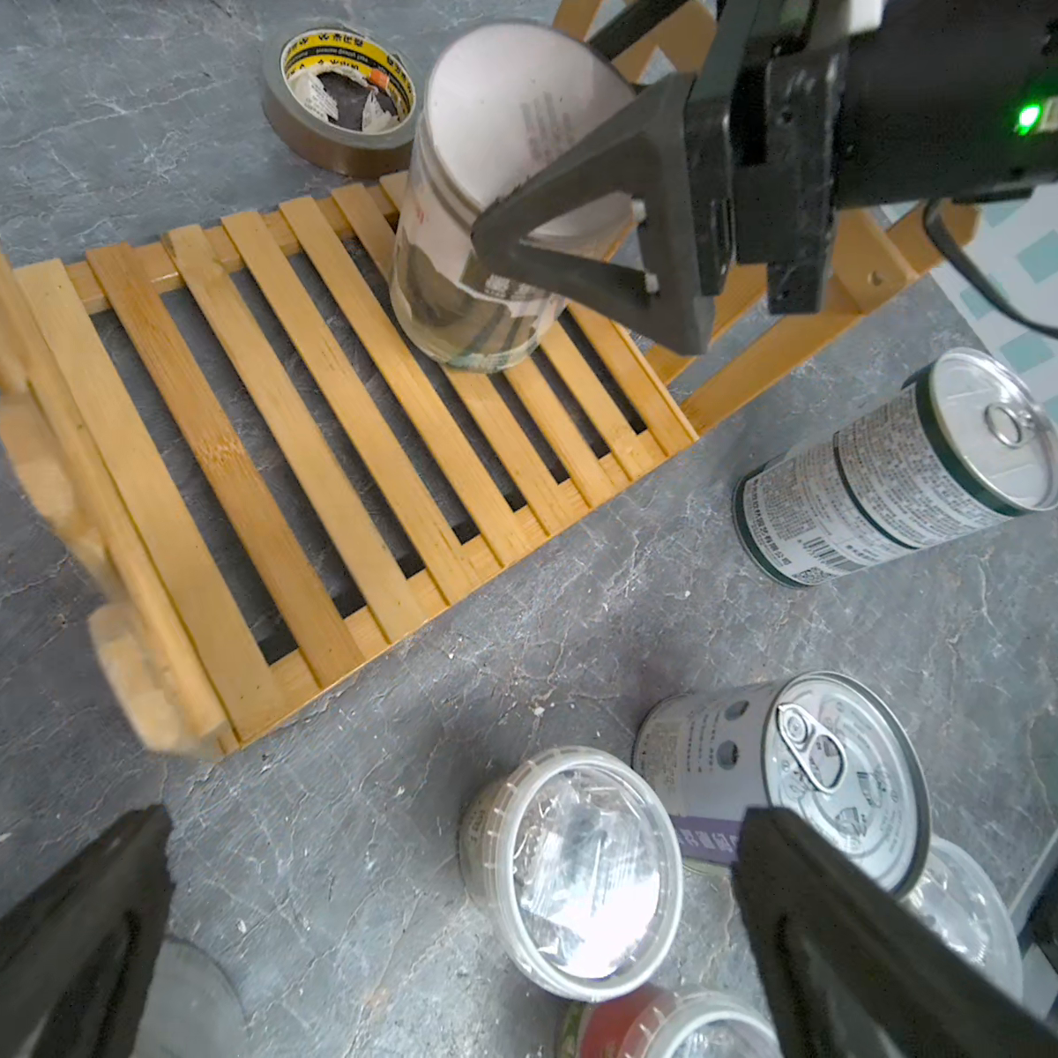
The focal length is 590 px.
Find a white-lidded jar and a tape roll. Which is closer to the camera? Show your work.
White-lidded jar: at (564, 835), depth ≈ 19.9 cm
Tape roll: at (341, 104), depth ≈ 36.0 cm
Comparison: 19.9 < 36.0
Closer to the camera: white-lidded jar
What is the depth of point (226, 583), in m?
0.247
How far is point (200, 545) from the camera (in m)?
0.237
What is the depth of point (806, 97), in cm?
13.0
